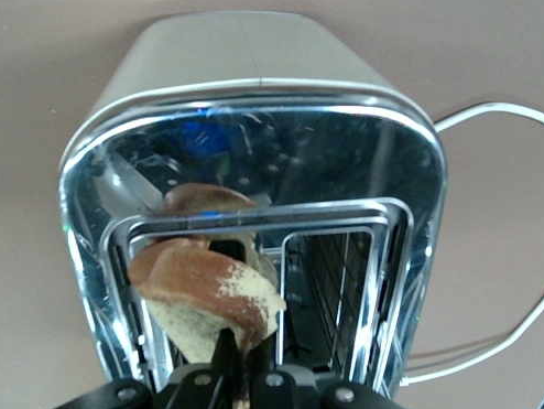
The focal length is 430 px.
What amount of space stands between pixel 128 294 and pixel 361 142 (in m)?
0.11

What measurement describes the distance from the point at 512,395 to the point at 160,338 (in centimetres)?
65.1

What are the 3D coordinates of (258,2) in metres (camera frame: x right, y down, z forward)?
(-0.009, -0.137, 0.285)

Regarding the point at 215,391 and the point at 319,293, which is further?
the point at 319,293

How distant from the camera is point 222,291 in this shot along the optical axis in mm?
139

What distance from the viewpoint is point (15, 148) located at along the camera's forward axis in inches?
12.27

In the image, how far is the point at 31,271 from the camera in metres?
0.37

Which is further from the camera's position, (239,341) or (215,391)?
(239,341)

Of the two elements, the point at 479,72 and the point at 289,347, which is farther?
the point at 479,72

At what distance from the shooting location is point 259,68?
15.2 centimetres

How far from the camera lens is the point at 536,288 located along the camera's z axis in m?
0.50

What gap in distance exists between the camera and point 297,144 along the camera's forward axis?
0.15 m

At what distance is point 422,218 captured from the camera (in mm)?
176

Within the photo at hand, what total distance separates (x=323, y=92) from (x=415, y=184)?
5.4cm

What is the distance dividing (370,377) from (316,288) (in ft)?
0.20

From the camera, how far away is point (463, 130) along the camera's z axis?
14.47 inches

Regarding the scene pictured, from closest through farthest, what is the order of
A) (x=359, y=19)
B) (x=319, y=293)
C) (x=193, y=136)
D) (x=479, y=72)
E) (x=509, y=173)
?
(x=193, y=136) < (x=319, y=293) < (x=359, y=19) < (x=479, y=72) < (x=509, y=173)

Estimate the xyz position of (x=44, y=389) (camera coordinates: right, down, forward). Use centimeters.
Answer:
(-24.1, 19.6, 45.7)

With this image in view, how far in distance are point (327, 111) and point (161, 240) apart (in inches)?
2.93

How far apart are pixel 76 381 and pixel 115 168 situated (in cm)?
40.8

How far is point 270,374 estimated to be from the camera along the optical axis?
12.0cm

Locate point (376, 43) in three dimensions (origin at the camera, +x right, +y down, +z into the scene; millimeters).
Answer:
(78, -121, 314)

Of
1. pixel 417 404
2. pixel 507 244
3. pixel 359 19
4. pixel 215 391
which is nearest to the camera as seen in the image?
pixel 215 391
